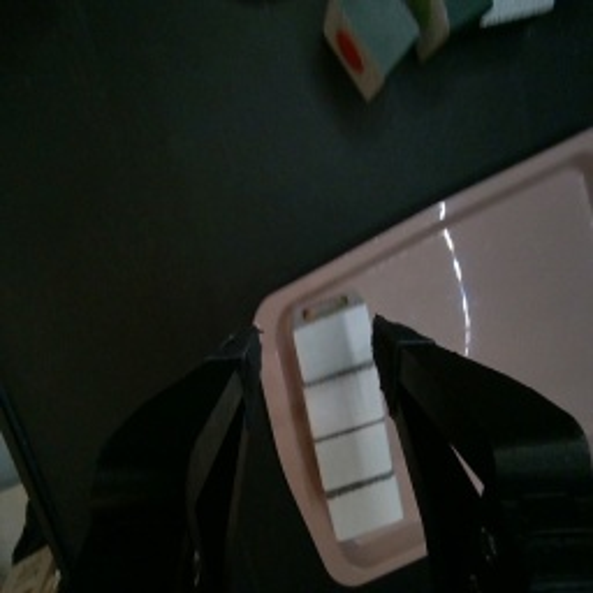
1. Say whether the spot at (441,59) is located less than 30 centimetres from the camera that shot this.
Yes.
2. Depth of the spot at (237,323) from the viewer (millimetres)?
246 millimetres.
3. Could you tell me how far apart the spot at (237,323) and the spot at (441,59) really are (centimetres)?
18.2 centimetres.
